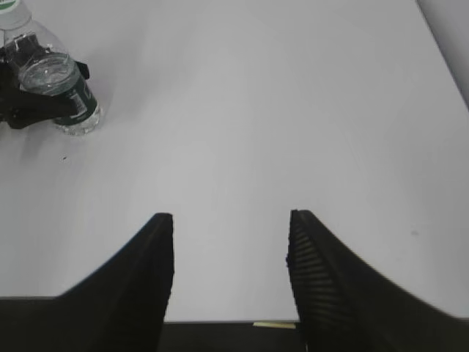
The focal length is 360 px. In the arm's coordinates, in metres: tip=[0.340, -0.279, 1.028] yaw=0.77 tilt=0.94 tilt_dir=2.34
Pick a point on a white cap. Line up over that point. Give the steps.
White cap: pixel (15, 15)
Going straight down, the gripper lands at: (231, 322)
Error right in the image ≈ -0.218 m
Error up in the image ≈ 0.281 m
Image right, in the arm's axes = (cos(yaw), sin(yaw)) = (cos(0.77), sin(0.77)) = (0.718, 0.696)
Image up, in the arm's axes = (-sin(yaw), cos(yaw)) = (-0.696, 0.718)
Move = error right * image right + error up * image up = -0.218 * (0.718, 0.696) + 0.281 * (-0.696, 0.718) = (-0.352, 0.050) m
New position = tip + move = (0.340, -0.279) + (-0.352, 0.050) = (-0.012, -0.229) m
Length of the move = sqrt((-0.352)^2 + 0.050^2) = 0.356 m
Lined up to begin with (within 0.02 m)? 0.356 >= 0.02, so no
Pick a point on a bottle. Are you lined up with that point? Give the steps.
Bottle: pixel (46, 71)
Going straight down, the gripper lands at: (231, 322)
Error right in the image ≈ -0.199 m
Error up in the image ≈ 0.247 m
Image right, in the arm's axes = (cos(yaw), sin(yaw)) = (cos(0.77), sin(0.77)) = (0.718, 0.696)
Image up, in the arm's axes = (-sin(yaw), cos(yaw)) = (-0.696, 0.718)
Move = error right * image right + error up * image up = -0.199 * (0.718, 0.696) + 0.247 * (-0.696, 0.718) = (-0.315, 0.039) m
New position = tip + move = (0.340, -0.279) + (-0.315, 0.039) = (0.025, -0.240) m
Length of the move = sqrt((-0.315)^2 + 0.039^2) = 0.317 m
Lined up (within 0.02 m)? 0.317 >= 0.02, so no
